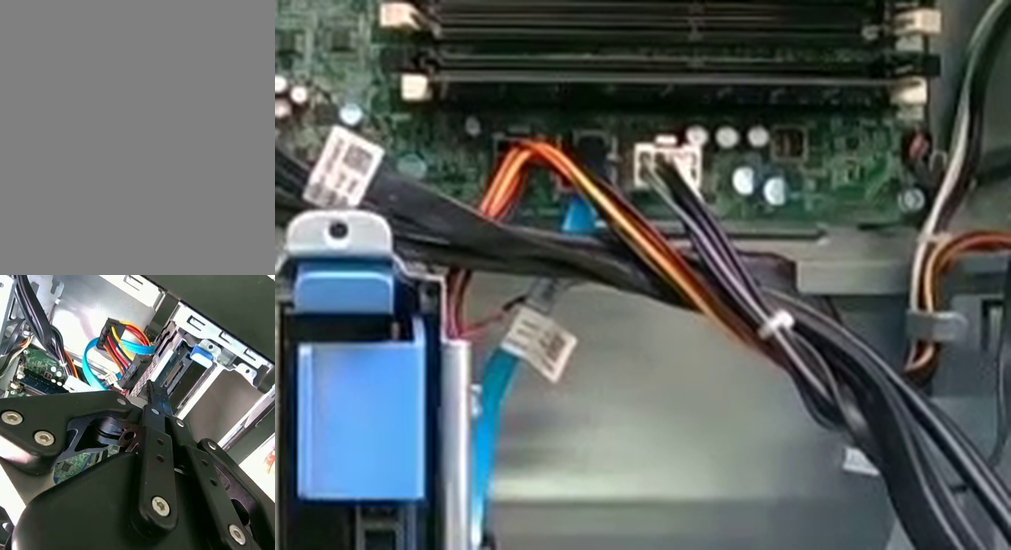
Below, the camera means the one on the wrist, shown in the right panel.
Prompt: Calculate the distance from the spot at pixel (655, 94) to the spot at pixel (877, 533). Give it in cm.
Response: 15.6 cm

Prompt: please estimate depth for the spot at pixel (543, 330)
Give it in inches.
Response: 11.5 in

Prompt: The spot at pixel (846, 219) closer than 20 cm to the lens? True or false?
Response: false

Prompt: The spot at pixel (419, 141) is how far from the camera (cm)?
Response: 32.0 cm

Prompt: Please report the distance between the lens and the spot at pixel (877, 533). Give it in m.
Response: 0.365 m

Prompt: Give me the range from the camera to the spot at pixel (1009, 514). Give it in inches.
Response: 10.1 in

